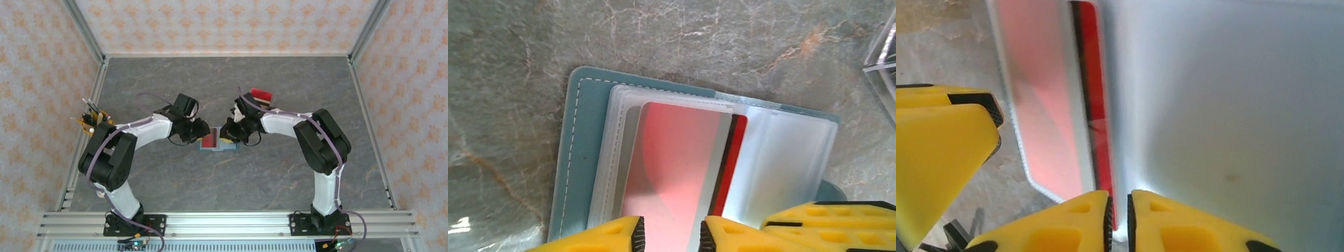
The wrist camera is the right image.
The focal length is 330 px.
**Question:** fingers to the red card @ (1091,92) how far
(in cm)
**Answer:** ~3.6 cm

